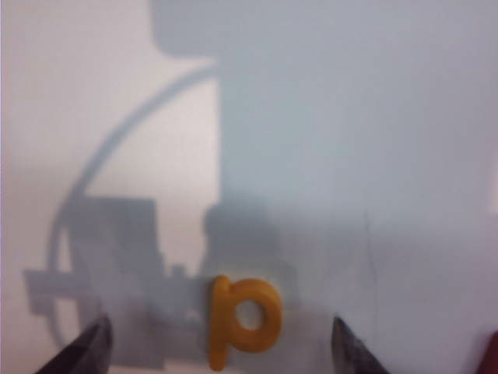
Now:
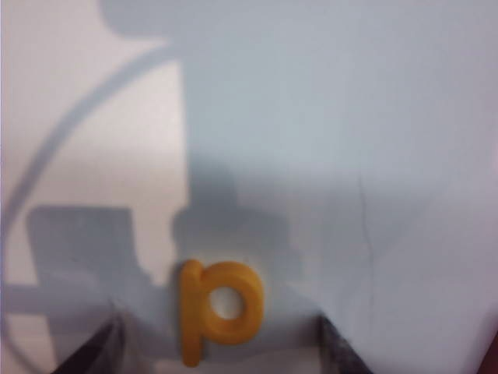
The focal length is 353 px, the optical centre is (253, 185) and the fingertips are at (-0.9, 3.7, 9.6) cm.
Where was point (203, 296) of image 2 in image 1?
[230, 307]
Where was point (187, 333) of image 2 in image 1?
[215, 341]
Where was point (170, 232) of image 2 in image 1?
[205, 250]
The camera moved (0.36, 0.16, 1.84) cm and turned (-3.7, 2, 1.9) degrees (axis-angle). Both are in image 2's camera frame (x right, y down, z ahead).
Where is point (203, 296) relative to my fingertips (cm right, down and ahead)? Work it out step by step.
In image 1: (230, 307)
Lens distortion: small
Corrected for the turn = (230, 307) rotated by (3.7, -2, -1.9) degrees = (222, 283)
Parallax in x = 222 - 203 = 19 px
Pixels from centre = 222 - 253 = -31 px
Depth = (focal length × move right - pixels from centre × move ahead) / parallax = (353 × 0.36 - (-31) × 1.84) / 19 = (127.08 - (-57.04)) / 19 = 184.12 / 19 = 9.7 cm
Right of the camera = (x - centre x) × depth / focal length = (203 - 253) × 9.7 / 353 = -1.4 cm
Down from the camera = (y - centre y) × depth / focal length = (296 - 185) × 9.7 / 353 = 3.1 cm
Offset = (right, down, depth) - fingertips = (-1.4, 3.1, 9.7) - (-0.9, 3.7, 9.6) = (-0.5, -0.6, 0.1) cm
Between the fingers? yes
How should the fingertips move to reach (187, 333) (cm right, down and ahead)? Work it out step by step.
In image 1: (215, 341)
Lens distortion: small
Corrected for the turn = (215, 341) rotated by (3.7, -2, -1.9) degrees = (208, 316)
Parallax in x = 208 - 187 = 21 px
Pixels from centre = 208 - 253 = -45 px
Depth = (focal length × move right - pixels from centre × move ahead) / parallax = (353 × 0.36 - (-45) × 1.84) / 21 = (127.08 - (-82.8)) / 21 = 209.88 / 21 = 10.0 cm
Right of the camera = (x - centre x) × depth / focal length = (187 - 253) × 10.0 / 353 = -1.9 cm
Down from the camera = (y - centre y) × depth / focal length = (333 - 185) × 10.0 / 353 = 4.2 cm
Offset = (right, down, depth) - fingertips = (-1.9, 4.2, 10.0) - (-0.9, 3.7, 9.6) = (-1.0, 0.5, 0.4) cm
Between the fingers? yes
